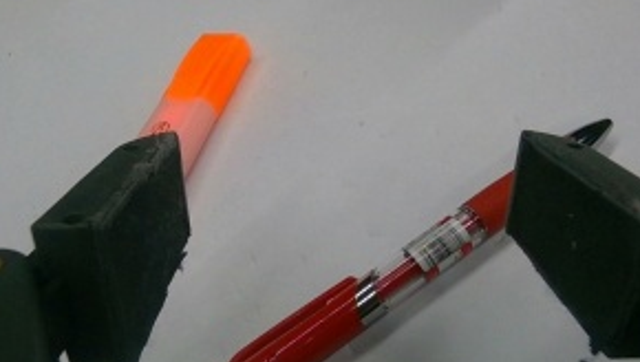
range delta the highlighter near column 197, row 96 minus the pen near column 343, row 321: 0.063m
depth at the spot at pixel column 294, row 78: 0.201m
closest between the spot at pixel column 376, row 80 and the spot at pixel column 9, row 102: the spot at pixel column 376, row 80
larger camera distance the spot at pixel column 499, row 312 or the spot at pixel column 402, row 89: the spot at pixel column 402, row 89
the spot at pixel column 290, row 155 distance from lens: 0.177m
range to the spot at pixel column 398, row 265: 0.131m
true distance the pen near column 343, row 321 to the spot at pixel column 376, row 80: 0.101m
